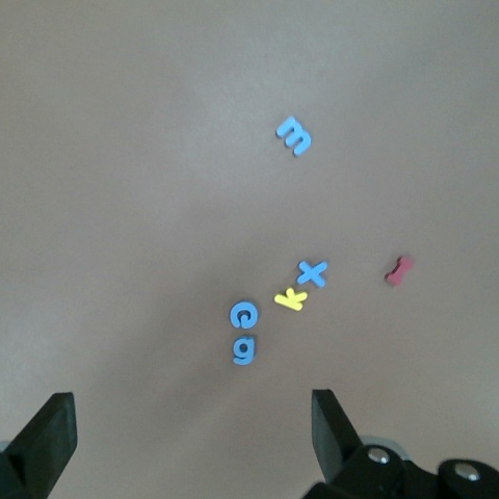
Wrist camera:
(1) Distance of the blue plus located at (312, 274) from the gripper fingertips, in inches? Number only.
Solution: 12.5
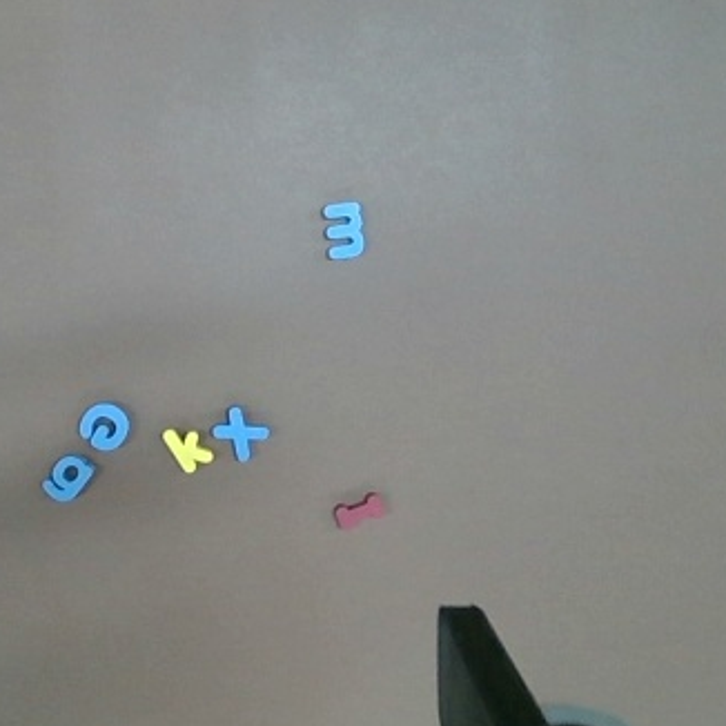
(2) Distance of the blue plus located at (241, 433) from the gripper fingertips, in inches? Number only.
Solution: 16.6
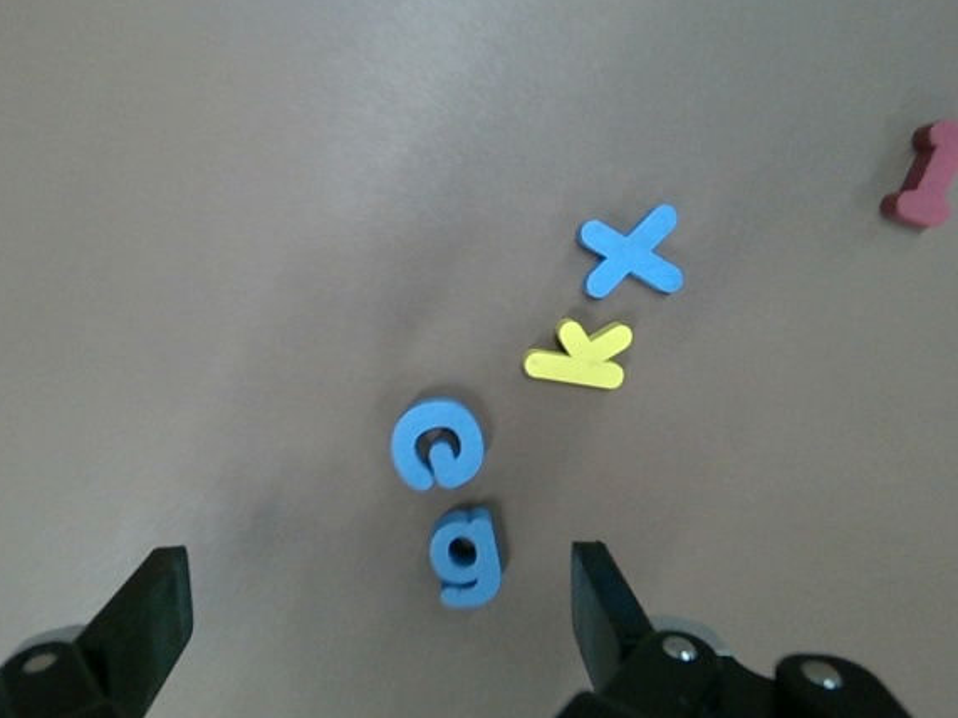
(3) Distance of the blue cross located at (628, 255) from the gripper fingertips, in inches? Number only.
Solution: 4.8
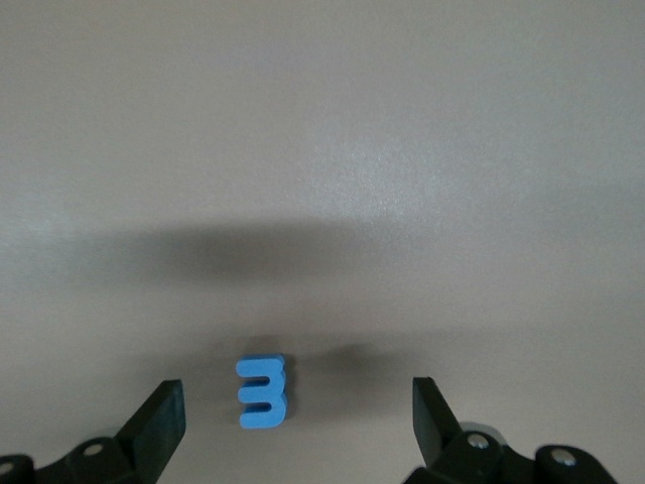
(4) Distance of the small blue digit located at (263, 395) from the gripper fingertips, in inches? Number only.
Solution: 1.8
